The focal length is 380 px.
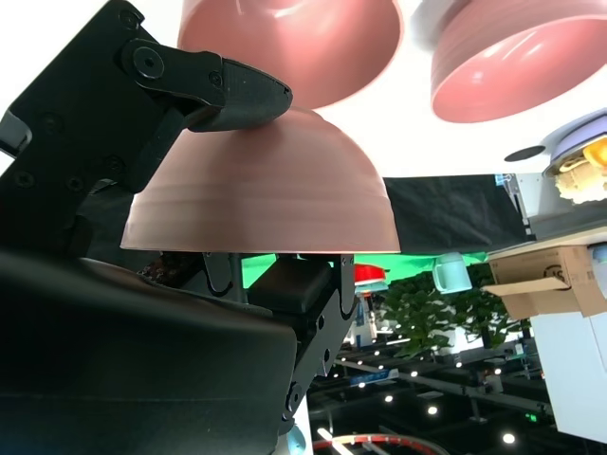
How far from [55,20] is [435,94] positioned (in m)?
0.252

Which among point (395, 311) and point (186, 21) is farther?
point (395, 311)

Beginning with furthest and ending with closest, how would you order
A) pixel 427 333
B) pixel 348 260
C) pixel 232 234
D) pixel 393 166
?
pixel 427 333 > pixel 393 166 > pixel 348 260 > pixel 232 234

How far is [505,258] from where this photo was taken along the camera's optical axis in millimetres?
1920

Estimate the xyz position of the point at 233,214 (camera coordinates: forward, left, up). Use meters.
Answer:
(0.107, 0.021, 0.004)

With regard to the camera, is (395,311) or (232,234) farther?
(395,311)

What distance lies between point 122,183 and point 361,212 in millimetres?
76

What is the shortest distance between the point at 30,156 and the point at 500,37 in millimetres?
241

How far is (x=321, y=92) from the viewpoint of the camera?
260 millimetres

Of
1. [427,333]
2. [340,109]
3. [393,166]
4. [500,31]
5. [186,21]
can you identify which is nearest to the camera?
[186,21]

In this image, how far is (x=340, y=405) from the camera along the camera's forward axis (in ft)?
19.395

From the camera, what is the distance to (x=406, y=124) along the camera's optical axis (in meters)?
0.426

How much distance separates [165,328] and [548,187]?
205.4cm

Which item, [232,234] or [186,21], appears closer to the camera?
[232,234]

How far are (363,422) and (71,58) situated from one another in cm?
647.0

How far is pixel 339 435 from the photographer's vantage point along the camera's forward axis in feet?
18.632

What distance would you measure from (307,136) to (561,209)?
194.8 centimetres

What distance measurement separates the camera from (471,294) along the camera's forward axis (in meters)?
3.947

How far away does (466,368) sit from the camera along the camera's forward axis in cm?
533.8

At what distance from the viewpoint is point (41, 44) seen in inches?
9.43

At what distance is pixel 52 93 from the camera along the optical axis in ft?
0.215

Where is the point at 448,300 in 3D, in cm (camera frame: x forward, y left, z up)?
(389.7, -148.5, -74.1)

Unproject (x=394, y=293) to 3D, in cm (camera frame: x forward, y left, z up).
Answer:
(390.7, -91.9, -66.1)
